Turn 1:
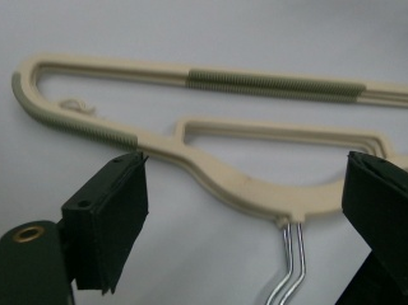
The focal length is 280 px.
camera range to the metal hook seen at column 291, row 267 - 0.157m.
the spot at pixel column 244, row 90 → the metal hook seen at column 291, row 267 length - 0.146m.
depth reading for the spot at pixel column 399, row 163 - 0.193m.
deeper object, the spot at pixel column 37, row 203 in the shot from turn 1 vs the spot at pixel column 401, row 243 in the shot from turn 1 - The spot at pixel column 37, row 203 in the shot from turn 1.
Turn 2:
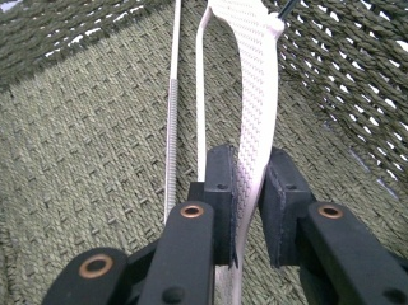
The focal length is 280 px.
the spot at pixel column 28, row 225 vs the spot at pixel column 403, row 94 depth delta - 0.074m.
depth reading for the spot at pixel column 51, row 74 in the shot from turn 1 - 0.243m.
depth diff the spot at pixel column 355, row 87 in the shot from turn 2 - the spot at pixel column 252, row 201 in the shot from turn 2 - 0.074m.
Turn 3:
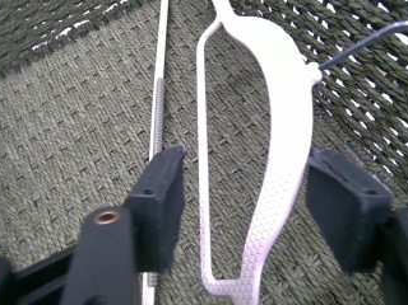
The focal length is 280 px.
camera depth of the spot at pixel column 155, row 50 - 0.253m.
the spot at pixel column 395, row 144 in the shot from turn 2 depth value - 0.161m.
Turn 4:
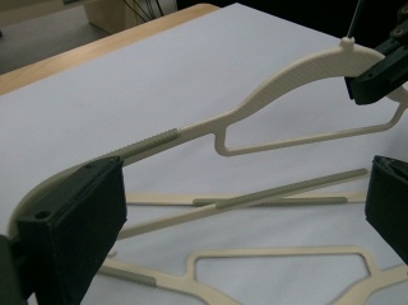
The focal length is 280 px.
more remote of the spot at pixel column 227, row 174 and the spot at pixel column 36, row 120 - The spot at pixel column 36, row 120.
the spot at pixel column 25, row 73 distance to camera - 0.463m.
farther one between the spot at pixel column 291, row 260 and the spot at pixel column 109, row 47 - The spot at pixel column 109, row 47.
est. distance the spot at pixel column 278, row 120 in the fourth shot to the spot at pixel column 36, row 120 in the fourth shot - 0.303m.
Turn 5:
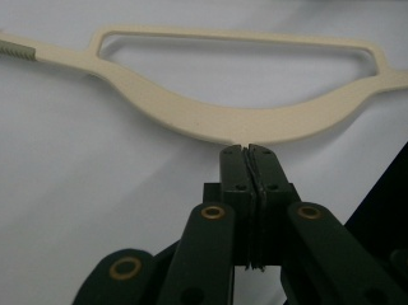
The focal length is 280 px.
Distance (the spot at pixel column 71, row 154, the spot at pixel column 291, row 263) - 0.109m.
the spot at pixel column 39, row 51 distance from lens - 0.144m.
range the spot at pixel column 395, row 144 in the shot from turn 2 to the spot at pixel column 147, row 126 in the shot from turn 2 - 0.178m.
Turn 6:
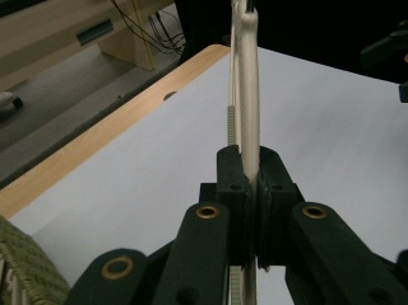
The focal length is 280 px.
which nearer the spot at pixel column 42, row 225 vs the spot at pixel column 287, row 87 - The spot at pixel column 42, row 225.
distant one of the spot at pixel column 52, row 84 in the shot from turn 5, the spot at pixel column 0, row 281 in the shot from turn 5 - The spot at pixel column 52, row 84 in the shot from turn 5.
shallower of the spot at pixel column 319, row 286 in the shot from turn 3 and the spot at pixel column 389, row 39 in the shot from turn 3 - The spot at pixel column 389, row 39 in the shot from turn 3.
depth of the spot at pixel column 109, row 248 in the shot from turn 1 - 0.073m.
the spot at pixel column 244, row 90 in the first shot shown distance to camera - 0.239m.
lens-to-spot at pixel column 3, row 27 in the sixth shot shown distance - 1.184m.
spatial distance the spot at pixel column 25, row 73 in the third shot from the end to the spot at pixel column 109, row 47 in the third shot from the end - 0.147m.
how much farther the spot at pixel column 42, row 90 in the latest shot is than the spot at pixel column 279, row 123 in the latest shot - 1.334m.
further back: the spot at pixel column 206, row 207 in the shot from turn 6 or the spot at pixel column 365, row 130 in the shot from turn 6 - The spot at pixel column 365, row 130 in the shot from turn 6.
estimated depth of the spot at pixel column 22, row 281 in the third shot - 0.063m.
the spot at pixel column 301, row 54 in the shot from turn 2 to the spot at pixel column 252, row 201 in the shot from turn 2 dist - 0.143m.
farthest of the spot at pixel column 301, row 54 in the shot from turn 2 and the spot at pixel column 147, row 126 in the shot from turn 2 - The spot at pixel column 147, row 126 in the shot from turn 2.
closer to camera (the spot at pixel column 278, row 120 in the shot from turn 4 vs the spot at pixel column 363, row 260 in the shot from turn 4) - The spot at pixel column 363, row 260 in the shot from turn 4.
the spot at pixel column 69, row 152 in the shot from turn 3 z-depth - 0.224m.
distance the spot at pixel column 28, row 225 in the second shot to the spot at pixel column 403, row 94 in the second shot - 0.261m.
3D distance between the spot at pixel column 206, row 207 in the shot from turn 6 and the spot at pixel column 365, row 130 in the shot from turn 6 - 0.476m.
